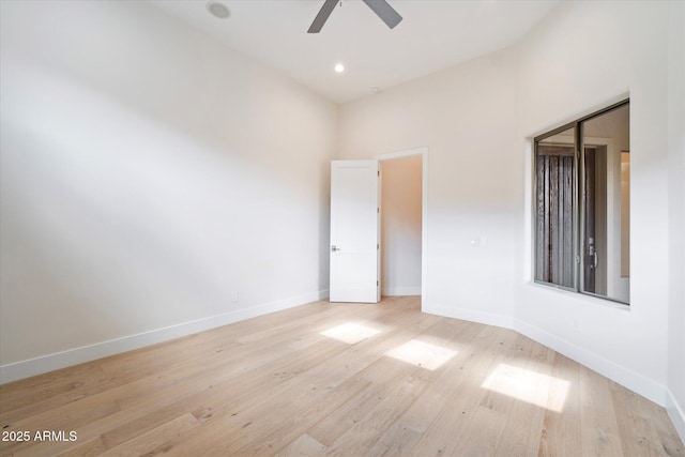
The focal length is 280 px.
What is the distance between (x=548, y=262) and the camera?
3145 mm

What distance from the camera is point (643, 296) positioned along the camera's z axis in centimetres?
205

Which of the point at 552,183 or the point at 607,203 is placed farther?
the point at 552,183

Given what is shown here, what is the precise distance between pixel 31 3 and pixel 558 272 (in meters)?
5.46

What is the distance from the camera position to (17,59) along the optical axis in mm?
2180

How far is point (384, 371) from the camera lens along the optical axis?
2.33 metres

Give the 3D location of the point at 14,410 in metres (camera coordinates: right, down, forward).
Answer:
(-2.19, 1.21, 1.84)

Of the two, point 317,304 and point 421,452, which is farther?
point 317,304

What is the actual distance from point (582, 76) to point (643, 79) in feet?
1.81

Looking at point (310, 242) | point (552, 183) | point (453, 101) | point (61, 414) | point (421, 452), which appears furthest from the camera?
point (310, 242)

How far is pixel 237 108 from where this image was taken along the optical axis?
11.8 feet

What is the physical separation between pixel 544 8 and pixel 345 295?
4.29 metres

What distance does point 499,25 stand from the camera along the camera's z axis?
303 centimetres

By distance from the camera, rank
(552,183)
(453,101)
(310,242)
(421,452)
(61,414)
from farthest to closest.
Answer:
1. (310,242)
2. (453,101)
3. (552,183)
4. (61,414)
5. (421,452)

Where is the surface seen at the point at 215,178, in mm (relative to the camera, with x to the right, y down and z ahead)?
(-1547, -614, 3361)

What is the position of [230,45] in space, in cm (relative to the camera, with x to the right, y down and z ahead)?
(-141, -231, 347)

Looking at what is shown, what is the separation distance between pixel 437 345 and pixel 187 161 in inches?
134

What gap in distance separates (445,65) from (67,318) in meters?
5.09

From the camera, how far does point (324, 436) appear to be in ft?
5.26

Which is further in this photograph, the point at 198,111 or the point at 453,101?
the point at 453,101

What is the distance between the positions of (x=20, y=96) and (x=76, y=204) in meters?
0.90

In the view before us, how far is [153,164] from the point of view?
286 centimetres

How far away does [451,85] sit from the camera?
3838 mm
